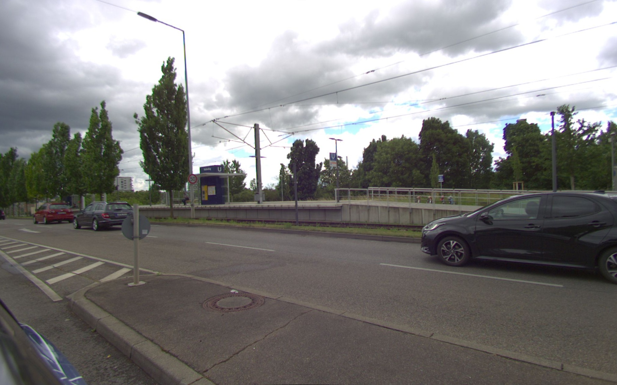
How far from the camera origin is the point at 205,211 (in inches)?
1082

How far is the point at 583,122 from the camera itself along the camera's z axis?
24962 millimetres

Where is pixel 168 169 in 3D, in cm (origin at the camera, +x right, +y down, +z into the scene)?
(-849, -136, 2009)

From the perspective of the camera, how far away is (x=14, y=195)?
47.6 m

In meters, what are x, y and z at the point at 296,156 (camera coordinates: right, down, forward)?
(-1.26, -5.56, 52.65)

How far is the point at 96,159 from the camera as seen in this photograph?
26.7 m

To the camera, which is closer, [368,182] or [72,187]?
[72,187]

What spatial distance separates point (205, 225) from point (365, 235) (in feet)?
29.0

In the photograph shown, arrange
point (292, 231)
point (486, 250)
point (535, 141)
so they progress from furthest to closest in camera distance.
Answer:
point (535, 141), point (292, 231), point (486, 250)

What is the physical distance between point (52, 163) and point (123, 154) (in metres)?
10.7

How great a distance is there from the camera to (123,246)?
1020 cm

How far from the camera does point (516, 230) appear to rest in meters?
5.92

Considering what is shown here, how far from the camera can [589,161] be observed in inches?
953

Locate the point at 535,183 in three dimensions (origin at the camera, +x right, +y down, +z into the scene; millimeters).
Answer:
(24553, -786, 33943)

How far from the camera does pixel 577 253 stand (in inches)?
211

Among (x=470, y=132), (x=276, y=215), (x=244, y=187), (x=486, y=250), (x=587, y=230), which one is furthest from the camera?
(x=244, y=187)

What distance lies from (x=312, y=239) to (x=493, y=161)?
34714 mm

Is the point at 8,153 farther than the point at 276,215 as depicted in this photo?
Yes

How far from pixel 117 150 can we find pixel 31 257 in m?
22.3

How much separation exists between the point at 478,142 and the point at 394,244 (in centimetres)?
3841

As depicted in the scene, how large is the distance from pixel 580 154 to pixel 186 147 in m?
29.8

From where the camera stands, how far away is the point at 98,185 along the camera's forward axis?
26.7m

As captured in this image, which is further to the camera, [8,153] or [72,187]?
[8,153]
